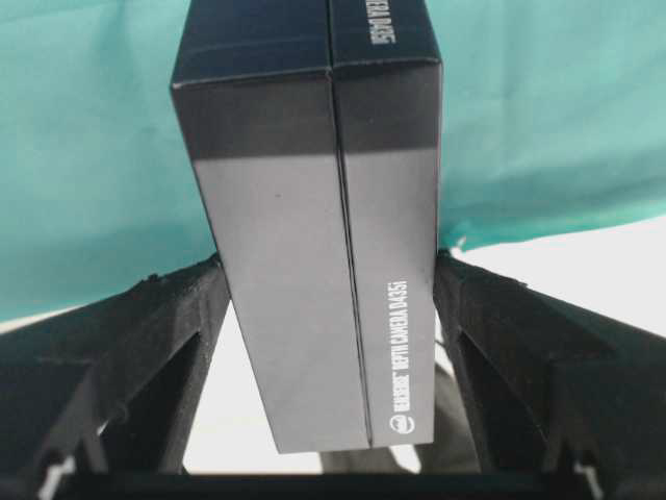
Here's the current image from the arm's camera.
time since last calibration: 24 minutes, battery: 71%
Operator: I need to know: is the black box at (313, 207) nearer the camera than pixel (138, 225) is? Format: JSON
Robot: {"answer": true}
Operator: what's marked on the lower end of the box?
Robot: it has white printed text reading realsense depth camera d435i next to a round intel logo.
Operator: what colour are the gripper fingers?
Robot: black
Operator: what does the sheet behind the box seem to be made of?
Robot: some kind of fabric
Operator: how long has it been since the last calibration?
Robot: 24 minutes
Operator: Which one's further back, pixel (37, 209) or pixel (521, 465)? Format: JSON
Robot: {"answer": "pixel (37, 209)"}
